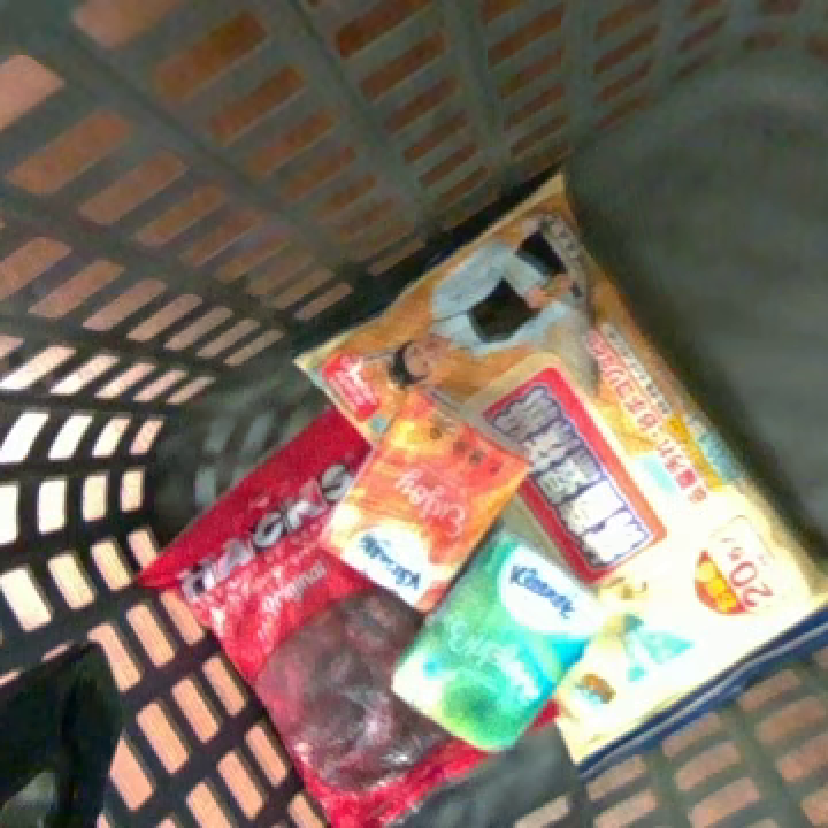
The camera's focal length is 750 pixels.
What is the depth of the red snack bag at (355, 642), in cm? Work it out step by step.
Physical size ~ 15.1 cm
Endpoints: (235, 489), (459, 773)
Size in pixels = sqrt((459 - 235)**2 + (773 - 489)**2) = 362 px
Depth = focal length * physical size / size in pixels = 750 * 15.1 / 362 = 31.3 cm
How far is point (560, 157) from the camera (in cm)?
30.7
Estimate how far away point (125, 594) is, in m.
0.298
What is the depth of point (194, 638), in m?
0.316
